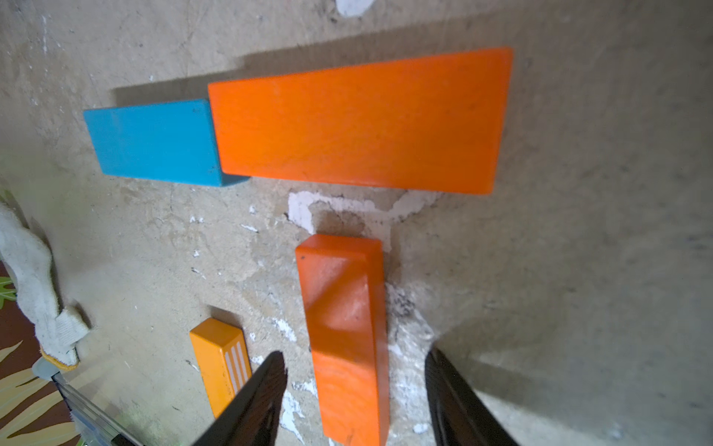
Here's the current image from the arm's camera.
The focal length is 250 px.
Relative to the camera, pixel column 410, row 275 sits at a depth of 3.5 inches.
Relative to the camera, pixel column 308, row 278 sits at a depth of 3.5 inches.
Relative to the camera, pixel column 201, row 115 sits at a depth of 3.5 inches.
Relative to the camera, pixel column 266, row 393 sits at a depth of 3.0 inches.
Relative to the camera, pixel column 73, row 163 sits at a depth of 6.8 inches.
